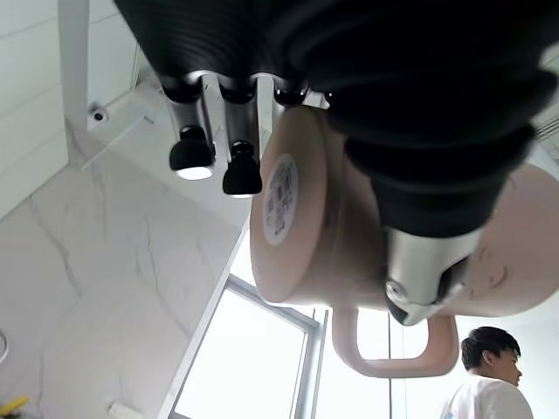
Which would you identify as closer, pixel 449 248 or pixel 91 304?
pixel 449 248

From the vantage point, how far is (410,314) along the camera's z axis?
0.094 metres

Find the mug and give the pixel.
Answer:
(306,219)

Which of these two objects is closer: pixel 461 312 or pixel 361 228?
pixel 361 228

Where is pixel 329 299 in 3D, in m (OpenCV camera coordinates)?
(0.016, 0.028, 0.100)

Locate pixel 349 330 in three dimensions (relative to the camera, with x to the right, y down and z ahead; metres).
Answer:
(0.029, 0.047, 0.122)

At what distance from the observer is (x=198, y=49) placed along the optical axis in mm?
72

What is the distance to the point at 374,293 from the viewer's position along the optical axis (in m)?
0.100

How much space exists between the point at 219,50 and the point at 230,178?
0.191ft

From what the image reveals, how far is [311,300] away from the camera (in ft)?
0.331

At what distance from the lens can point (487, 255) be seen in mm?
110

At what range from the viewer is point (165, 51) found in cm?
7.4

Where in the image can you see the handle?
(393,350)

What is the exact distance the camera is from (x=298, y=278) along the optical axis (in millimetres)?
94

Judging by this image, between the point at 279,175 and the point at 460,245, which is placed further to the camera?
the point at 279,175

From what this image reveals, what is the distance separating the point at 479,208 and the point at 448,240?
1.0 cm

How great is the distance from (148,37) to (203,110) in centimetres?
4.6

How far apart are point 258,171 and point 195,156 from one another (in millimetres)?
28

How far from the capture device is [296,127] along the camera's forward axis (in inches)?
4.19
